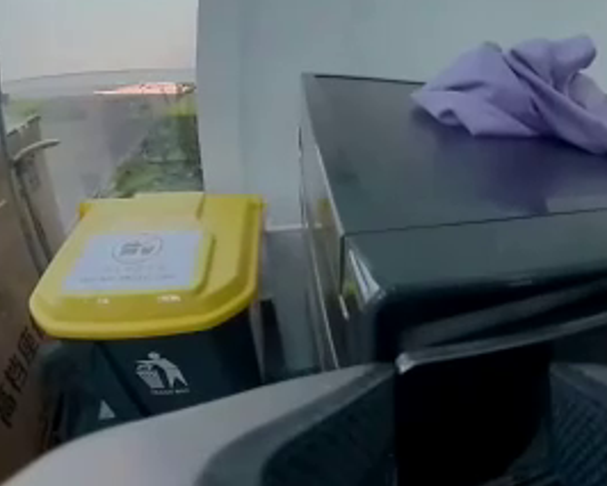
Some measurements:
1. Let me know the depth of the surface at <560, 96>. (Unit: meters)
0.214
2. Let me know the depth of the surface at <441, 23>. (Unit: meters)
0.726
3. Let me know the depth of the surface at <288, 42>. (Unit: meters)
0.738
4. Let me know the depth of the surface at <448, 272>. (Unit: meters)
0.098
5. Let me know the depth of the surface at <459, 101>. (Unit: meters)
0.255
6. Let me know the depth of the surface at <498, 249>. (Unit: meters)
0.101
7. camera to the surface at <243, 90> distance pls
(Unit: meters)
0.784
